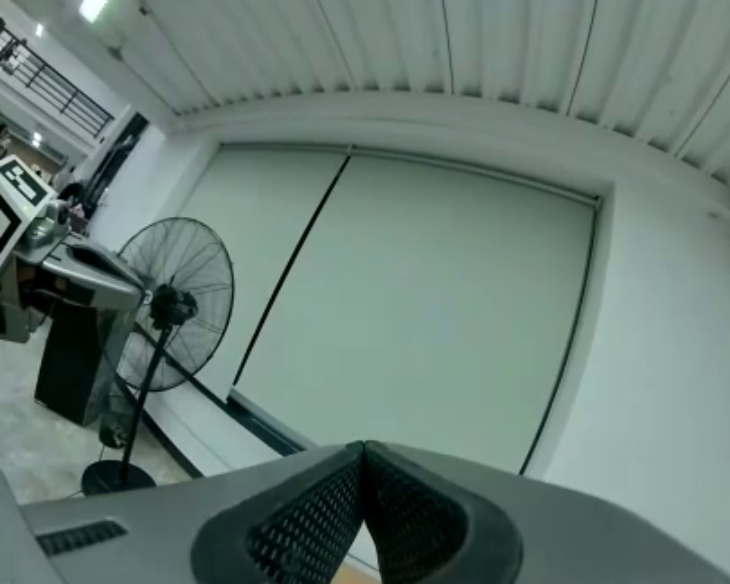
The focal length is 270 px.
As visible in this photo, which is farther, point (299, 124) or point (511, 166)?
point (299, 124)

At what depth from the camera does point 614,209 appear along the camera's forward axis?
111.7 centimetres

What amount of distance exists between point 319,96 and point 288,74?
1.060ft

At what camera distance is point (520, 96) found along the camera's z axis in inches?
51.13

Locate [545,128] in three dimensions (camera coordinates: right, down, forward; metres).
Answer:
(1.025, -0.958, 1.269)

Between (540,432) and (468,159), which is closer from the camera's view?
(540,432)

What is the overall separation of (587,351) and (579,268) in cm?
51.7

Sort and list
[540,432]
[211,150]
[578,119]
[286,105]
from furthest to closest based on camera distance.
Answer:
[211,150] → [286,105] → [578,119] → [540,432]

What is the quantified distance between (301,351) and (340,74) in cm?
199.1

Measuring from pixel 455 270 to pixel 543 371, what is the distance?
0.710m

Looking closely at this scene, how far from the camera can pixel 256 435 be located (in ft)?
5.241

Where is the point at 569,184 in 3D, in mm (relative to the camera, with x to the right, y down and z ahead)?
(1235, -679, 1374)

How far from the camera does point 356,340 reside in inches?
59.43

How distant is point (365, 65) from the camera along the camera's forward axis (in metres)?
1.592

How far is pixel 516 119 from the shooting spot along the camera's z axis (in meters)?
1.342

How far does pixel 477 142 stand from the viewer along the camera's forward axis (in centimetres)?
149.1

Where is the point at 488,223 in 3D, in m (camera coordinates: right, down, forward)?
(0.723, -0.411, 1.504)

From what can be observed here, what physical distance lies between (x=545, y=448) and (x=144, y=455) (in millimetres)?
2347

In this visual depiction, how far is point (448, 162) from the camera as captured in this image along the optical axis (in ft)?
5.563

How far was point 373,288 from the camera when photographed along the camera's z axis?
1582 mm

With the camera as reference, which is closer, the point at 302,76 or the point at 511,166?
the point at 511,166

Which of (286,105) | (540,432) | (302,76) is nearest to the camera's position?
(540,432)

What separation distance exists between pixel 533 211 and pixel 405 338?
1.084 m
